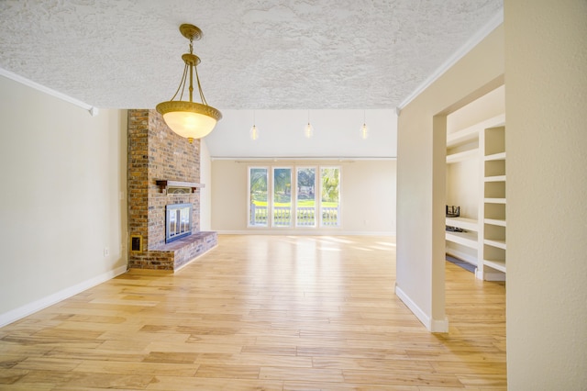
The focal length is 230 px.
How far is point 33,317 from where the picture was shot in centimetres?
223

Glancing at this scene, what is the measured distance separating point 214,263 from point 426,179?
3.56 meters

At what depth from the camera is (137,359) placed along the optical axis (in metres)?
1.72

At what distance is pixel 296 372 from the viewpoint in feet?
5.30

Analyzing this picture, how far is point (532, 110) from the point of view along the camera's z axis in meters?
0.71

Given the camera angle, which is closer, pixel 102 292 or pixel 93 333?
pixel 93 333

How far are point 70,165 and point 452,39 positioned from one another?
3.99 meters

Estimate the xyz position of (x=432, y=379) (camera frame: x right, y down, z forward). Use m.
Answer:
(0.96, 1.27, 1.56)

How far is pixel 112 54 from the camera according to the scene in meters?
1.83

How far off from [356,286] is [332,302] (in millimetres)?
589

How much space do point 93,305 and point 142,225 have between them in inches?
51.9

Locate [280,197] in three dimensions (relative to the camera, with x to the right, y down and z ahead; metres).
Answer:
(-0.42, 0.07, 7.09)

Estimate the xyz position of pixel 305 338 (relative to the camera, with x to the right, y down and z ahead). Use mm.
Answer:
(109, 1254, 1983)

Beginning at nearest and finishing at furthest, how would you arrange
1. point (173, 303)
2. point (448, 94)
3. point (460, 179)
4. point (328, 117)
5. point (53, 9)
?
point (53, 9) < point (448, 94) < point (173, 303) < point (460, 179) < point (328, 117)

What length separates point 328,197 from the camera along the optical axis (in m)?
7.03

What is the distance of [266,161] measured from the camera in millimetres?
6965

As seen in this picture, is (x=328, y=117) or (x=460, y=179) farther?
(x=328, y=117)

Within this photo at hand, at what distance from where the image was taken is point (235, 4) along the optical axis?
1327 mm

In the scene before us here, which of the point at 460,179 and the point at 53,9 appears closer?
the point at 53,9

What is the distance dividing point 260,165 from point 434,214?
5579mm

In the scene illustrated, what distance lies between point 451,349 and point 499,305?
1290mm

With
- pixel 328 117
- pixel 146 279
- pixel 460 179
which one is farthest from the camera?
pixel 328 117

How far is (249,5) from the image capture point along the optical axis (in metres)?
1.34
